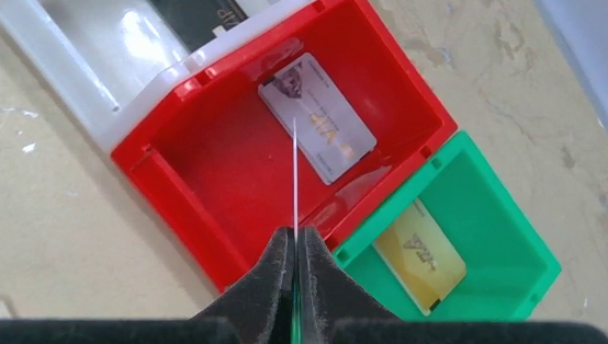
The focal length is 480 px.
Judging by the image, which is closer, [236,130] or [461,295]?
[236,130]

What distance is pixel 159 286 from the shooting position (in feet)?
0.979

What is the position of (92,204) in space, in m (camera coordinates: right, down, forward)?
(-0.131, 0.020, 0.294)

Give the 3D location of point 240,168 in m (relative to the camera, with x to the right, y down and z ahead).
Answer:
(-0.044, -0.003, 0.332)

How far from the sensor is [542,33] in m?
0.482

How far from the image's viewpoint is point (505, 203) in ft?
1.022

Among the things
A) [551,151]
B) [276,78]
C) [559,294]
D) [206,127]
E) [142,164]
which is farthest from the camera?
[551,151]

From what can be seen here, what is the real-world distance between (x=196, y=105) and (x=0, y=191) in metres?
0.127

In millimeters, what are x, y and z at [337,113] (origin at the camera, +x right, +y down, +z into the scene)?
(25, -44, 365)

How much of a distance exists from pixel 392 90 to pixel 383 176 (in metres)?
0.070

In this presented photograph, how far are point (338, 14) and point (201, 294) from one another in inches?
7.98

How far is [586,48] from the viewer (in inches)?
19.63

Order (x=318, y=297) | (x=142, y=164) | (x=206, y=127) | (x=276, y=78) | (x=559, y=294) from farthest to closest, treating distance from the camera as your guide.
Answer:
(x=559, y=294) → (x=276, y=78) → (x=206, y=127) → (x=142, y=164) → (x=318, y=297)

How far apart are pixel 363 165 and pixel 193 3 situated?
0.562ft

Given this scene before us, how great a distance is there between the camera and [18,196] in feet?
0.918

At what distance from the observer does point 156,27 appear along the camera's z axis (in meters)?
0.331

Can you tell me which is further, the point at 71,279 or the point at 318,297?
the point at 71,279

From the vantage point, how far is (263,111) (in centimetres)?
34.8

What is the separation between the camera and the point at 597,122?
48.6 centimetres

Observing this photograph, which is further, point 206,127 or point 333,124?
point 333,124

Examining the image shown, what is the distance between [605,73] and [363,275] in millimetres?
355

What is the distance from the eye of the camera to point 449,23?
43.7cm

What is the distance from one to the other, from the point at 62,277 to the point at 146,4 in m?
0.189
